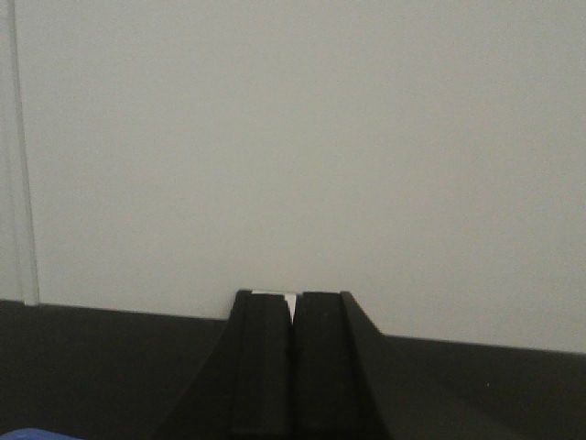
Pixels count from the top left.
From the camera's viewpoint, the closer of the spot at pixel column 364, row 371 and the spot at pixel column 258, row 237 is the spot at pixel column 364, row 371.
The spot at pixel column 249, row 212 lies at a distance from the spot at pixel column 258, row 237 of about 51 mm.
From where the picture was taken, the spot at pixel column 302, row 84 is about 774 mm away.
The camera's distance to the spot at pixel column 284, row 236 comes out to 832 mm.
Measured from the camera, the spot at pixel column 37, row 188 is 875 mm away.
